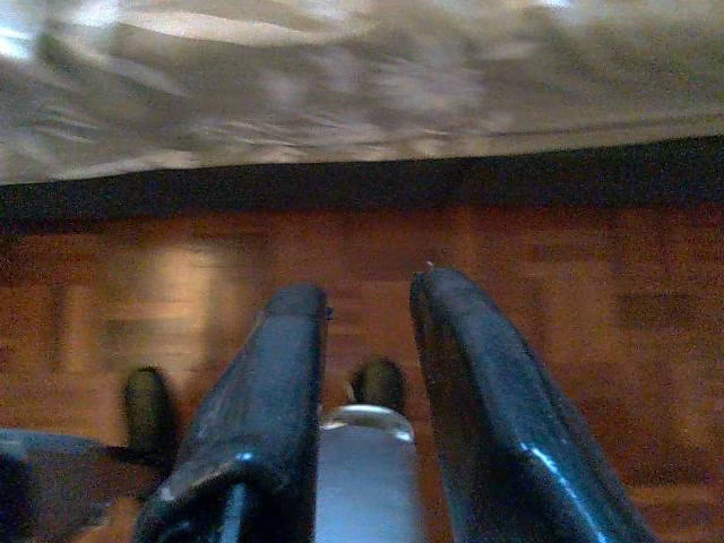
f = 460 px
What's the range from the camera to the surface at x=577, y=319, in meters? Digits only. 0.705
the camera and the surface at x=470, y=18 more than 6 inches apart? yes
